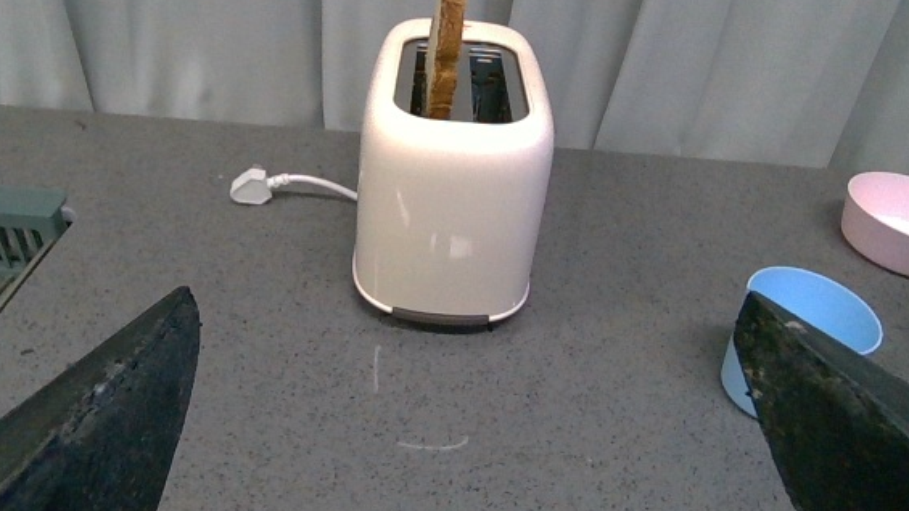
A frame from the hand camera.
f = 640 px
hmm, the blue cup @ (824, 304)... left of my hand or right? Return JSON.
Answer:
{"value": "right"}
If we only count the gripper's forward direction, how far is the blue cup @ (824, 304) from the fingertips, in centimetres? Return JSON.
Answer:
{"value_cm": 25.2}
